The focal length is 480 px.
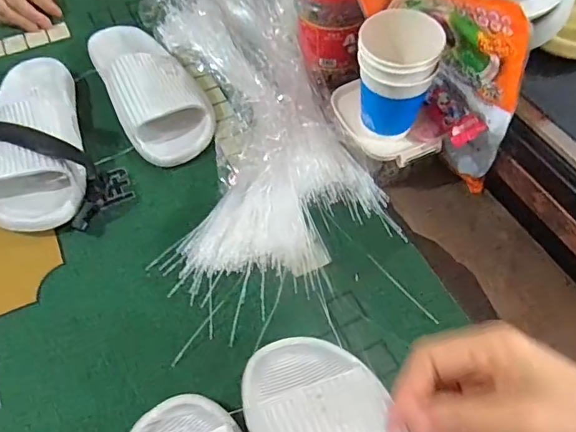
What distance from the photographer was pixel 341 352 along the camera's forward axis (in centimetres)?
39.0

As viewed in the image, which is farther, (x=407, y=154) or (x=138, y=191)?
(x=138, y=191)

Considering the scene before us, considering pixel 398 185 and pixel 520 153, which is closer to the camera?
pixel 520 153

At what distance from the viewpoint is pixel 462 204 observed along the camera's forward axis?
0.524m

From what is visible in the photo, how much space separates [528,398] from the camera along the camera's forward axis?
226 mm

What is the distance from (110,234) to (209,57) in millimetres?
272

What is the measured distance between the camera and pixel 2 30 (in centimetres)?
73.8

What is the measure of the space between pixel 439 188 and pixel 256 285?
234 mm

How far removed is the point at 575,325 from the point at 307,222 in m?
0.265

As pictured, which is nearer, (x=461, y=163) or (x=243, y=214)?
(x=243, y=214)

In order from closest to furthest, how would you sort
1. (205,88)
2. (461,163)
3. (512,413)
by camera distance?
(512,413) < (461,163) < (205,88)

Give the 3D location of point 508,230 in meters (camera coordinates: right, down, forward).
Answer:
(0.230, 0.017, 0.502)

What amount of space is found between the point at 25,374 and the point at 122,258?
5.38 inches

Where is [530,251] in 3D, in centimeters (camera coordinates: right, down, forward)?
(24.6, 3.7, 48.5)

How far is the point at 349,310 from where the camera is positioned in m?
0.444

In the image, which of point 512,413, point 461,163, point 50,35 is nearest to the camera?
point 512,413

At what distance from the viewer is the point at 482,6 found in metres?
0.378

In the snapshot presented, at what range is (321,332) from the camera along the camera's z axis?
42.8 cm

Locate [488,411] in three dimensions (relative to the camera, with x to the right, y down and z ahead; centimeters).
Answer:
(9.9, 9.7, 22.8)

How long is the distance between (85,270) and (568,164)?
468 millimetres

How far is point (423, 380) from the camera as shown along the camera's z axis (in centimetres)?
24.2

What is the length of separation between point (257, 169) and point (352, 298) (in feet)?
0.535

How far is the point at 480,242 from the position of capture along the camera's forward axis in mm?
491
